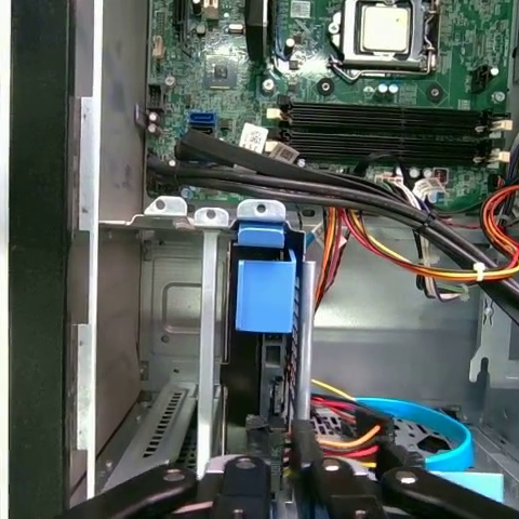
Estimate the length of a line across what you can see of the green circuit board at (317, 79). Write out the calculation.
Actual span: about 24.5 cm
Edge pixels: (149, 79), (507, 79)
Span in the image = 507 - 149 = 358 px
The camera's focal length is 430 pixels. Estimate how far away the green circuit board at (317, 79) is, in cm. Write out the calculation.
Depth = focal length * actual span / span in the image = 430 * 24.5 / 358 = 29.4 cm
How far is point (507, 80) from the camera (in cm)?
29.0
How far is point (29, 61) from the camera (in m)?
0.134
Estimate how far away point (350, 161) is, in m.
0.290
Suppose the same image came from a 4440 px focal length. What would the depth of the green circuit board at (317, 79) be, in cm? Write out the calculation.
Depth = focal length * actual span / span in the image = 4440 * 24.5 / 358 = 303.9 cm
